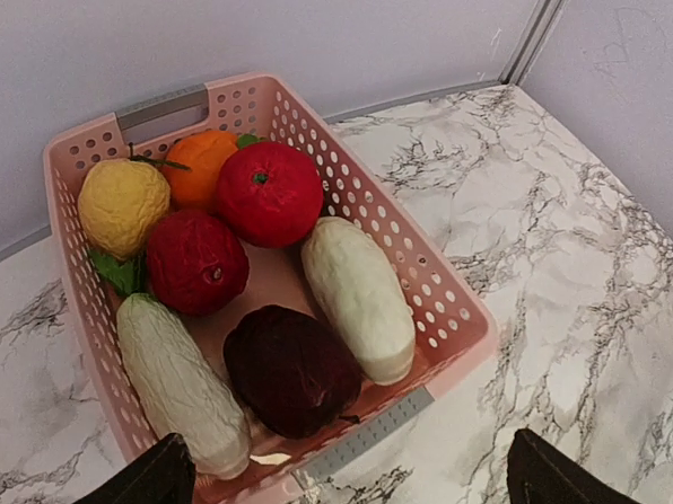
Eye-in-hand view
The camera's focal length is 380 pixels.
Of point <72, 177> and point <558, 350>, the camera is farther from point <558, 350>.
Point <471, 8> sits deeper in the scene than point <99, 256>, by 18cm.
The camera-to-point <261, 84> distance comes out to 32cm.
